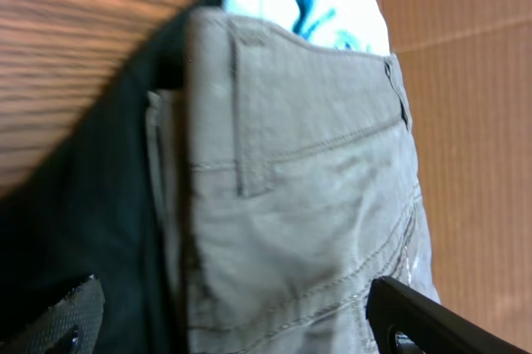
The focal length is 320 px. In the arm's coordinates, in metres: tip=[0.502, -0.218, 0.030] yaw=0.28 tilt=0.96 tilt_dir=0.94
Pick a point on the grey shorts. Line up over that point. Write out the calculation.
Grey shorts: at (282, 147)
Spot straight below the gripper: (233, 292)
Error right in the image ~ 0.014 m
Error up in the image ~ 0.045 m
Image right, in the arm's axes = (cos(yaw), sin(yaw)) = (cos(0.28), sin(0.28)) = (0.961, 0.276)
Image up, in the arm's axes = (-sin(yaw), cos(yaw)) = (-0.276, 0.961)
Move = error right * image right + error up * image up = 0.014 * (0.961, 0.276) + 0.045 * (-0.276, 0.961) = (0.001, 0.047) m
New position = tip + move = (0.502, -0.218) + (0.001, 0.047) = (0.503, -0.171) m
Length of the move = sqrt(0.001**2 + 0.047**2) = 0.047 m
Lined up before the move (within 0.02 m)? 0.047 >= 0.02, so no
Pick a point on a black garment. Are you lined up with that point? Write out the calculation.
Black garment: at (70, 229)
Spot straight below the gripper: (233, 292)
Error right in the image ~ -0.035 m
Error up in the image ~ 0.018 m
Image right, in the arm's axes = (cos(yaw), sin(yaw)) = (cos(0.28), sin(0.28)) = (0.961, 0.276)
Image up, in the arm's axes = (-sin(yaw), cos(yaw)) = (-0.276, 0.961)
Move = error right * image right + error up * image up = -0.035 * (0.961, 0.276) + 0.018 * (-0.276, 0.961) = (-0.039, 0.008) m
New position = tip + move = (0.502, -0.218) + (-0.039, 0.008) = (0.463, -0.210) m
Length of the move = sqrt((-0.039)**2 + 0.008**2) = 0.040 m
Lined up (within 0.02 m)? 0.040 >= 0.02, so no
